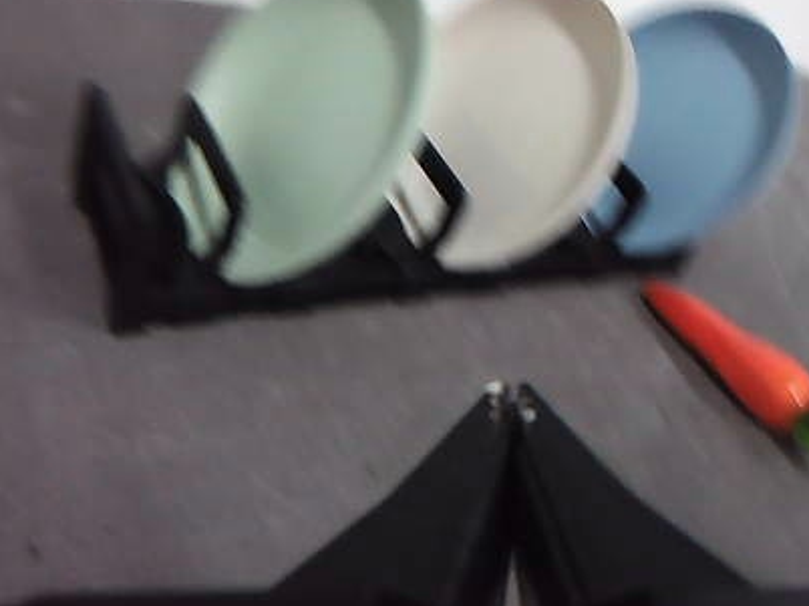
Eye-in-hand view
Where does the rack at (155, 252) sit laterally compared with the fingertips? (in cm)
Left: 18.9 cm.
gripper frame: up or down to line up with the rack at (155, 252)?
Down.
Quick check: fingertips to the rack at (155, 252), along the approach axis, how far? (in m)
0.339 m.
